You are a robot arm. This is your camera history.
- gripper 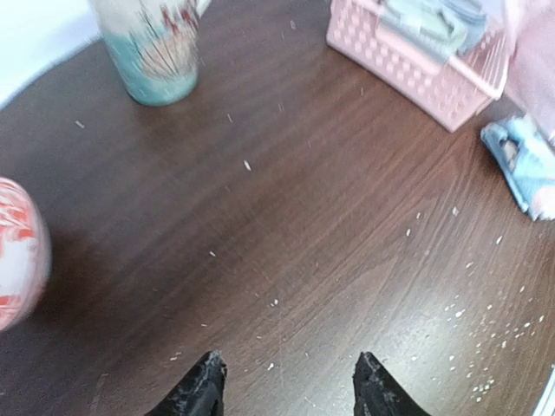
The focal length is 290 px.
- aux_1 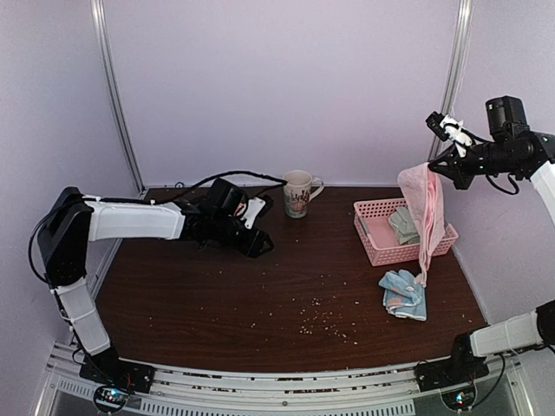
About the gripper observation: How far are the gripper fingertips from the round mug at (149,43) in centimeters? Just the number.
22.8
